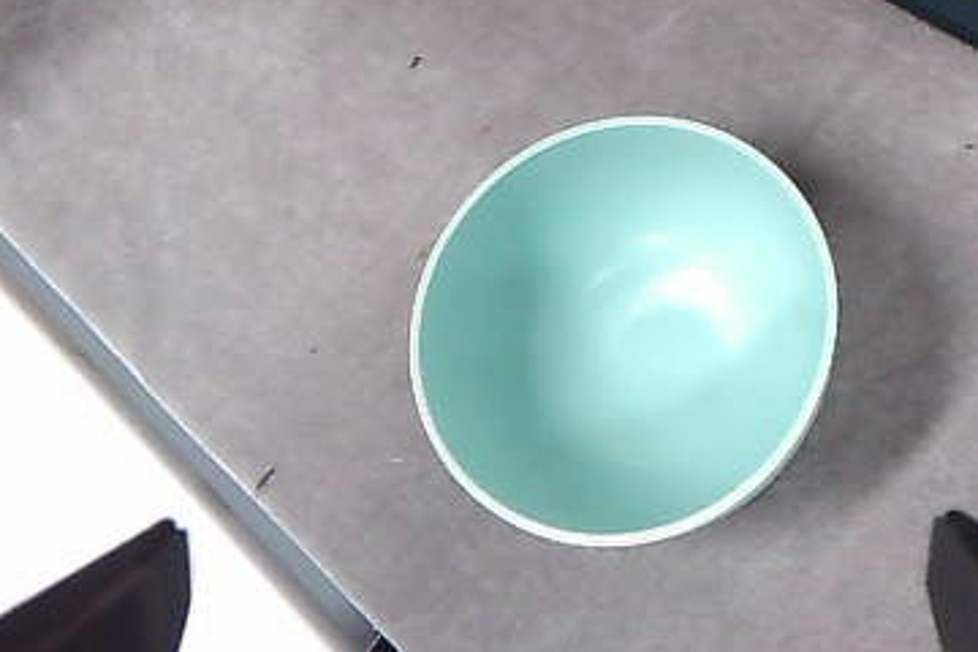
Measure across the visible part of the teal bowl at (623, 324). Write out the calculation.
Real size ≈ 12.0 cm
Opposite edges: (623, 118), (623, 547)
Size in pixels = 547 - 118 = 429 px
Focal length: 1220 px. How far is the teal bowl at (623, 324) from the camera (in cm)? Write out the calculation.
Depth = focal length × real size / size in pixels = 1220 × 12.0 / 429 = 34.1 cm
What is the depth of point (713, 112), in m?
0.40
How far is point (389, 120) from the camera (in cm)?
44.2
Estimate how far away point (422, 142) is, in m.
0.43
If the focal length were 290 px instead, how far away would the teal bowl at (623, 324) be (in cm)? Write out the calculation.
Depth = focal length × real size / size in pixels = 290 × 12.0 / 429 = 8.1 cm
